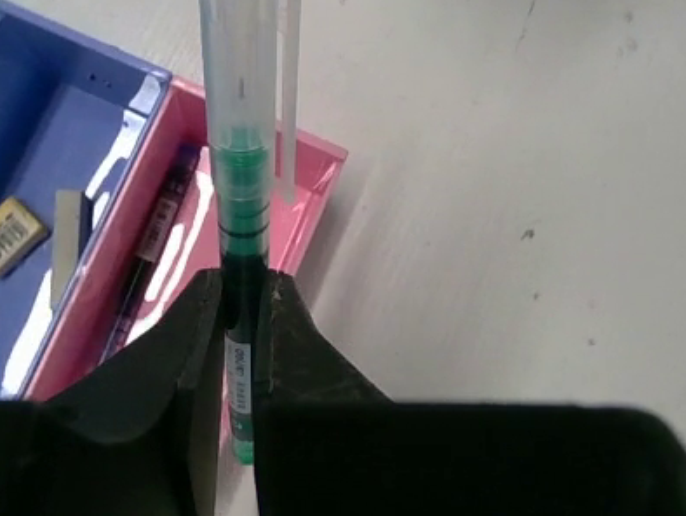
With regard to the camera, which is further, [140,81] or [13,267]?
[13,267]

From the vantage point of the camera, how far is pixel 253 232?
0.422 ft

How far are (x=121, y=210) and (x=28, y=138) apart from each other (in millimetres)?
93

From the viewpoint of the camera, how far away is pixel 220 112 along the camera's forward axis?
113mm

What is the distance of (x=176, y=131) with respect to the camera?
288mm

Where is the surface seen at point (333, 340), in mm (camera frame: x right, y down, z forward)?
(-5, 39, 333)

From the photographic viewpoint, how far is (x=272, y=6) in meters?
0.102

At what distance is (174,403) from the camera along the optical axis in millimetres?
78

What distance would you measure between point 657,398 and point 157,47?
0.302 meters

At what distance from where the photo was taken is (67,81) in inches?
12.33

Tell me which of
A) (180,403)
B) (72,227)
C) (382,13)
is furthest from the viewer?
(382,13)

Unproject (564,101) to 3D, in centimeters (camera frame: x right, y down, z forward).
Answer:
(11.4, -8.1, 36.0)

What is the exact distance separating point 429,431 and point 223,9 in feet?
0.270

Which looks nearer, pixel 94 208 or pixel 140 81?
pixel 140 81

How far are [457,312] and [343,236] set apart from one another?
0.067 metres

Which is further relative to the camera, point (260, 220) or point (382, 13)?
point (382, 13)

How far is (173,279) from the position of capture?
31.8 cm

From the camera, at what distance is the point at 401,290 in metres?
0.339

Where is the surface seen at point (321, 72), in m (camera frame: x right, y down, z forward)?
(-0.011, -0.094, 0.341)

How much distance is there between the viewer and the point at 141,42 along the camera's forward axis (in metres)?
0.327

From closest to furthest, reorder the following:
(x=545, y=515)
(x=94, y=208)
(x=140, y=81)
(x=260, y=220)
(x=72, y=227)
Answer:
(x=545, y=515), (x=260, y=220), (x=140, y=81), (x=72, y=227), (x=94, y=208)

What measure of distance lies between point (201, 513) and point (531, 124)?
309mm

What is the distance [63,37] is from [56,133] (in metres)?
0.076
